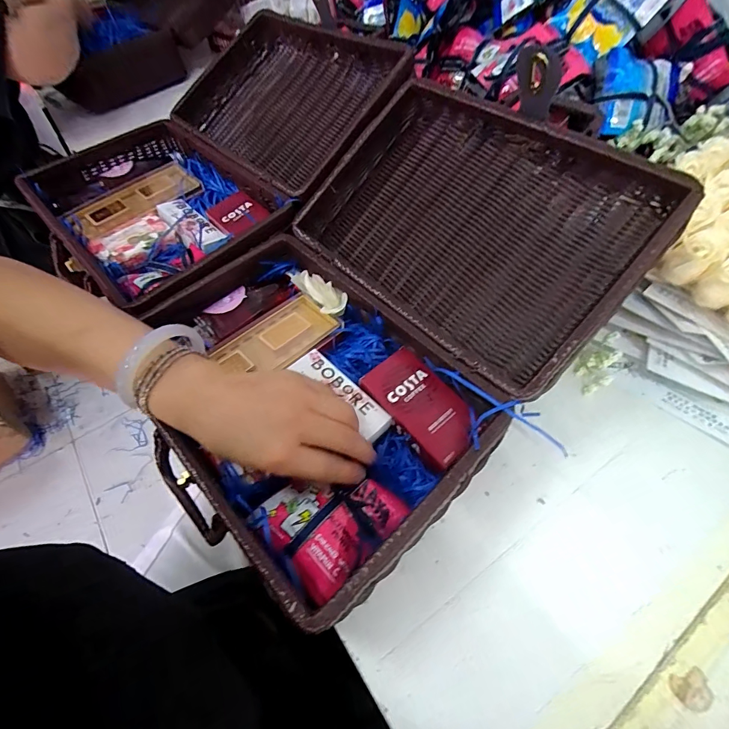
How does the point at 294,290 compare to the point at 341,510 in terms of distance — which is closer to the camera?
the point at 341,510

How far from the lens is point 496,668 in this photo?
27.1 cm

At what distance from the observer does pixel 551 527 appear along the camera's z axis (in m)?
0.319

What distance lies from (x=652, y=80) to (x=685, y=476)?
1.422 ft

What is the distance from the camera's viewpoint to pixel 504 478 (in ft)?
1.121

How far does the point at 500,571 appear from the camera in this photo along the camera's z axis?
304 millimetres

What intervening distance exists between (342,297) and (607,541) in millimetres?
318

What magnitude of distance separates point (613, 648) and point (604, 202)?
0.364 meters

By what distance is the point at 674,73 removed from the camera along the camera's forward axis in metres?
0.441

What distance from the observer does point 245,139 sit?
54.9 cm

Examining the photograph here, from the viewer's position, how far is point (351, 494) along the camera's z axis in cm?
29.8

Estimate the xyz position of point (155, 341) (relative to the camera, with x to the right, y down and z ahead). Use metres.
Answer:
(-0.147, -0.016, 0.264)

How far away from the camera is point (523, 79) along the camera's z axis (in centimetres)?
31.6

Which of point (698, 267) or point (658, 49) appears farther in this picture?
point (658, 49)

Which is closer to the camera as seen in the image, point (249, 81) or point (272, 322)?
point (272, 322)

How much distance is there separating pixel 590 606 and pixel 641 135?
0.495 meters

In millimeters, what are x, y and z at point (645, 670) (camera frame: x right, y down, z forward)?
(201, 219, 268)

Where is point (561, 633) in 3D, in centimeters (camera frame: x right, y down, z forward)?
(14.8, 20.1, 28.2)

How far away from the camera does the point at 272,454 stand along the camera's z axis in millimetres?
243

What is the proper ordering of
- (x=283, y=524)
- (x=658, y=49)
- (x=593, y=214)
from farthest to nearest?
(x=658, y=49), (x=593, y=214), (x=283, y=524)

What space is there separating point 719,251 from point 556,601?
0.312m

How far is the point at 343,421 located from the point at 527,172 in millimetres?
309

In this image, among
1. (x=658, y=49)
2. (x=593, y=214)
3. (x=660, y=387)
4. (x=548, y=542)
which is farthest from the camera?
(x=658, y=49)
